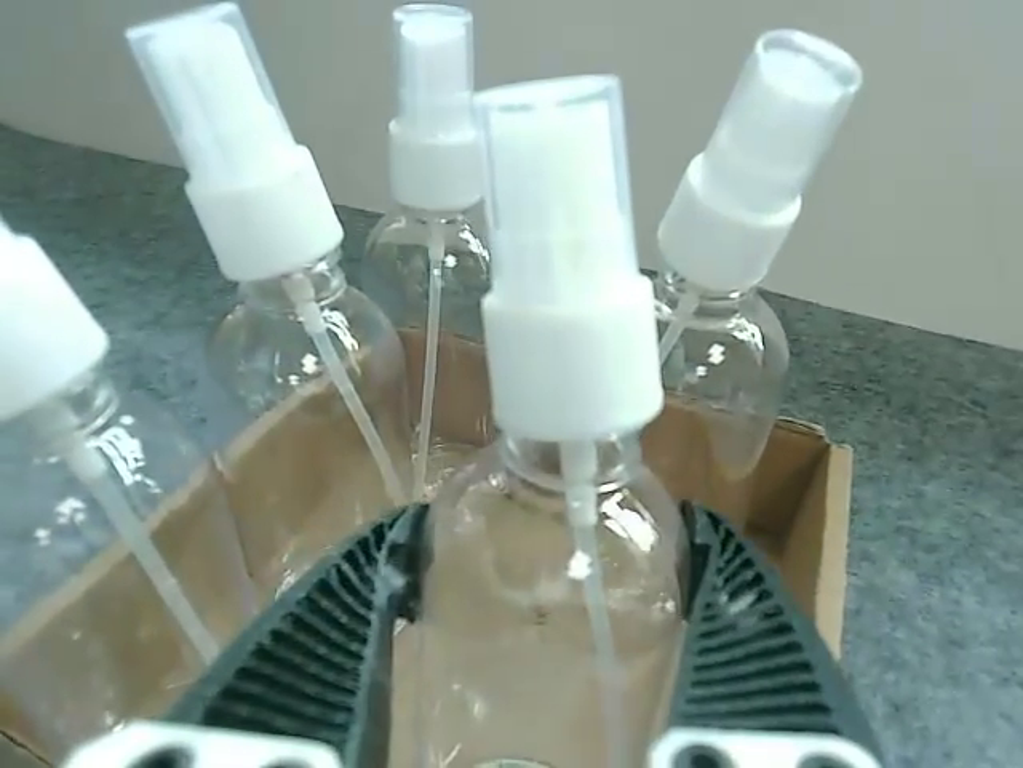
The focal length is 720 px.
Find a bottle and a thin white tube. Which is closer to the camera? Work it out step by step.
Bottle: at (737, 204), depth ≈ 12.7 cm
Thin white tube: at (435, 247), depth ≈ 18.2 cm
Depths: 12.7 < 18.2
Closer to the camera: bottle
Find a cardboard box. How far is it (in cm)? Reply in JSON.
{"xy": [793, 503], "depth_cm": 21.7}
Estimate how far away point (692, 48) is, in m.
0.319
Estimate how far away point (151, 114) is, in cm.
46.0
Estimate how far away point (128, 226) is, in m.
0.395
